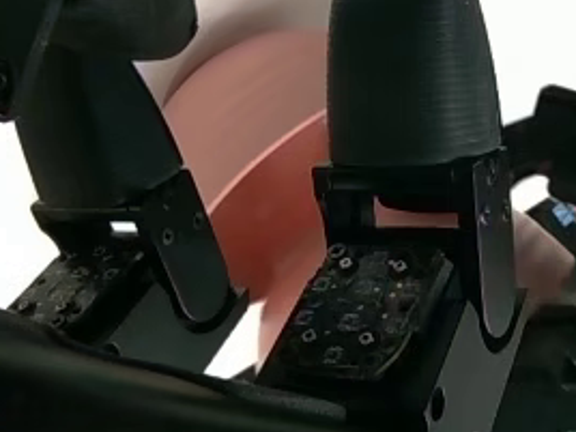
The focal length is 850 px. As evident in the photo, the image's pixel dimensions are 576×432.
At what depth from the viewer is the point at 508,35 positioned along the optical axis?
0.491 metres

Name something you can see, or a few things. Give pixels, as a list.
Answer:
- pink bowl [271, 173]

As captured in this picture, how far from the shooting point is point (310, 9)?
1.154 feet

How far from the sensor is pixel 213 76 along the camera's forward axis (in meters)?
0.319

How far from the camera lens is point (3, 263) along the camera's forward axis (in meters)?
0.362

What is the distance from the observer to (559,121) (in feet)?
0.879

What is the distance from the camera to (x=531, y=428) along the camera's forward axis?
269 mm
